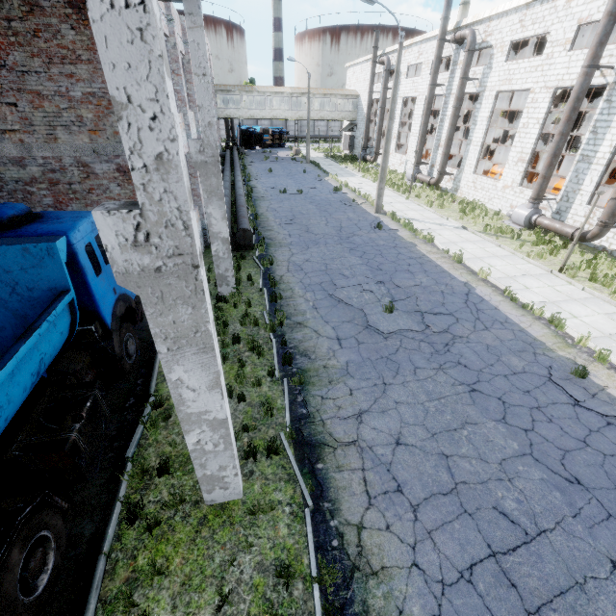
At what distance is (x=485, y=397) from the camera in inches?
286

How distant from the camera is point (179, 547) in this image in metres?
4.66

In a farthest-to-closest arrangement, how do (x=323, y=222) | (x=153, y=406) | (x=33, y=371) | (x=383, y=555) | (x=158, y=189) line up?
(x=323, y=222)
(x=153, y=406)
(x=383, y=555)
(x=33, y=371)
(x=158, y=189)

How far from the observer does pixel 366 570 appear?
4.47 metres

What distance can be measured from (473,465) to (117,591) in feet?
19.8

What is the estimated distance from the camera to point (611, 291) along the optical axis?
1145cm

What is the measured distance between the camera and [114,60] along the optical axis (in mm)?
2051

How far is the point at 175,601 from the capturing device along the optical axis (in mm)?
4152

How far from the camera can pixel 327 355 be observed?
8367mm

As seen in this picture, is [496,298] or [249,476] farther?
[496,298]

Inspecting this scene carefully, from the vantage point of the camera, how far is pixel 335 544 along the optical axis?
186 inches

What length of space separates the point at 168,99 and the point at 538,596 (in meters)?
7.22

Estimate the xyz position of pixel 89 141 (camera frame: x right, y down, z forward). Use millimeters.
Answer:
(-5967, -4570, 8430)

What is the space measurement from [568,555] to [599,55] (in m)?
19.8

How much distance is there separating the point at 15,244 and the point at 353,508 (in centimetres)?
686

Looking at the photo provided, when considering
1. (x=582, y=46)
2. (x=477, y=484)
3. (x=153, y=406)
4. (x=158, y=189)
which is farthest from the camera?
(x=582, y=46)

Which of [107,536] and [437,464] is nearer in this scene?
[107,536]

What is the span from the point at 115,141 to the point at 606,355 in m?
14.6

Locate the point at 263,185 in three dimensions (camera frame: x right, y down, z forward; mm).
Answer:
(-3894, -10677, 26797)

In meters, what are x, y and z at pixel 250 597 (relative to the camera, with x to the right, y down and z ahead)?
(-0.78, 3.94, 4.20)

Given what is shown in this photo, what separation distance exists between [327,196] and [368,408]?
65.6ft

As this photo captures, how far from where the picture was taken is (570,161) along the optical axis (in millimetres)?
33594

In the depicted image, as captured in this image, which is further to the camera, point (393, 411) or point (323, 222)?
point (323, 222)
